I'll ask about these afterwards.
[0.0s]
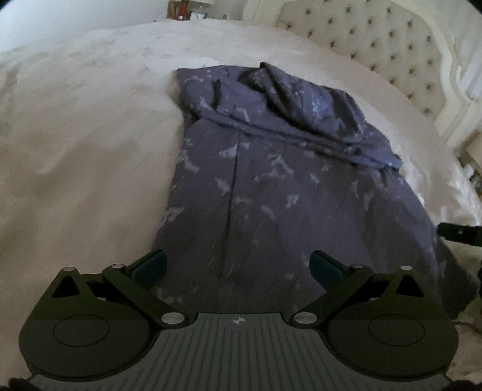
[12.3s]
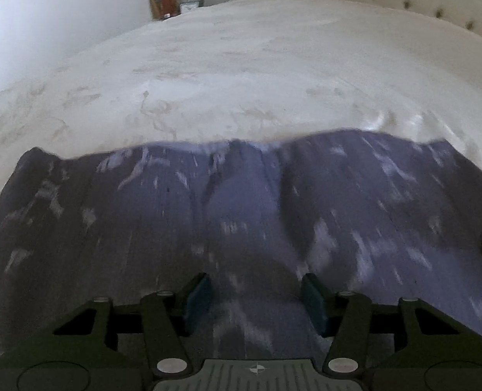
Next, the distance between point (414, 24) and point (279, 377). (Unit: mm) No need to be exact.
Around 1145 mm.
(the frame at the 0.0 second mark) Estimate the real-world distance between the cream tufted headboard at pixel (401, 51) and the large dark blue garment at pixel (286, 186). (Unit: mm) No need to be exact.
~1494 mm
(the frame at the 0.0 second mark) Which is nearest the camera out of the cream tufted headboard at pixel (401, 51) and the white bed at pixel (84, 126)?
Looks like the white bed.
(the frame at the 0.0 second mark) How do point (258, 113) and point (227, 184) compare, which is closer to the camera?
Point (227, 184), it seems.
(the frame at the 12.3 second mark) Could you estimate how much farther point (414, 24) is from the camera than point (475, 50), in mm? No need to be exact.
Just about 136 mm.
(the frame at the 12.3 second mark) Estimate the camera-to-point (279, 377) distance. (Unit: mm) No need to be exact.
It's about 59 mm away.
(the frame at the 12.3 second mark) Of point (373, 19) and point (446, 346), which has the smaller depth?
point (446, 346)
